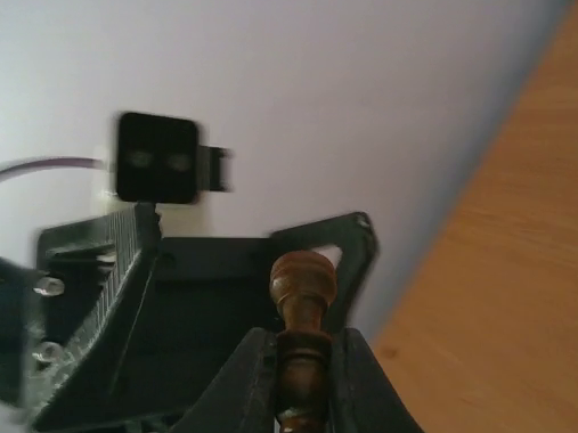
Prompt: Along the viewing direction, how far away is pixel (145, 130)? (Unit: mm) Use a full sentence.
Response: The z-distance from the camera to pixel (145, 130) is 203 millimeters.

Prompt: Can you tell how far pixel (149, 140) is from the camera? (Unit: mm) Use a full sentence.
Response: Pixel (149, 140) lies at roughly 203 millimeters from the camera.

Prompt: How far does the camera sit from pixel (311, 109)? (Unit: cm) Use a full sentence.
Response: The camera sees pixel (311, 109) at a depth of 63.4 centimeters.

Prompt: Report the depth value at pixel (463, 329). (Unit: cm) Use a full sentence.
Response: Looking through the camera, pixel (463, 329) is about 49.5 centimeters away.

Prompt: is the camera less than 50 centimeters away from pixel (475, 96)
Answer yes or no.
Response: no

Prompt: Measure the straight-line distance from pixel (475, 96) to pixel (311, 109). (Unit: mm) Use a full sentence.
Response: Going straight from pixel (475, 96) to pixel (311, 109) covers 265 millimeters.

